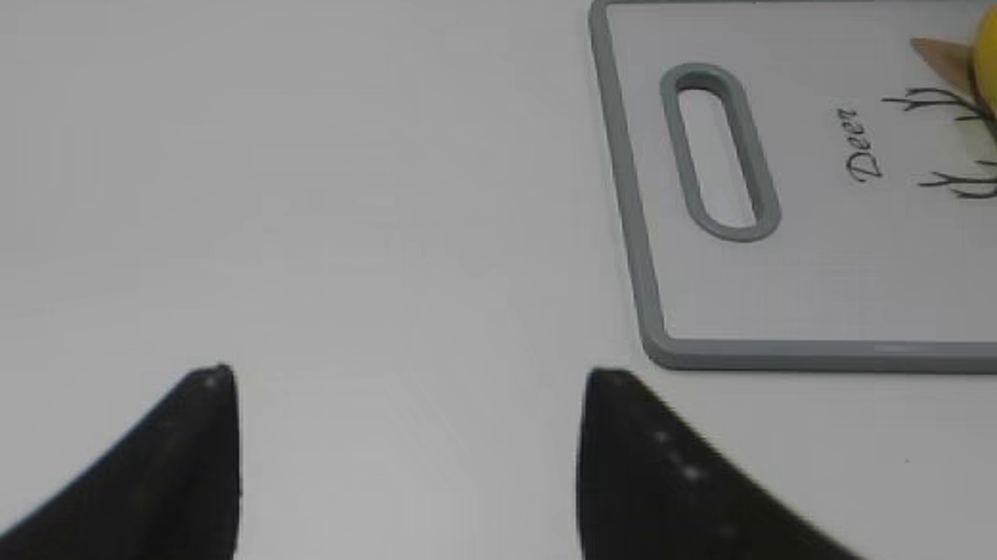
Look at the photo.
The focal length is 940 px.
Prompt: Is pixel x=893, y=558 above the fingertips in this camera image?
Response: No.

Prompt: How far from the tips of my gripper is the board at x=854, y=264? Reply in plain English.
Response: The distance from the fingertips to the board at x=854, y=264 is 0.345 meters.

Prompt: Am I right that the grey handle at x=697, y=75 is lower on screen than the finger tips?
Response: No.

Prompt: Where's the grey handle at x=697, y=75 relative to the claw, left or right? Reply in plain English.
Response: Measured against the claw, the grey handle at x=697, y=75 lies right.

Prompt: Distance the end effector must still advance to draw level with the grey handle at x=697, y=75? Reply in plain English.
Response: Looking down the gripper's axis, the fingertips are behind the grey handle at x=697, y=75 by 0.372 meters.

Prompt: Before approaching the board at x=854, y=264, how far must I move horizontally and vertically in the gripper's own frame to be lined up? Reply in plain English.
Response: Aligning the claw with the board at x=854, y=264 in the gripper's frame takes 0.195 meters to the right and 0.100 meters down.

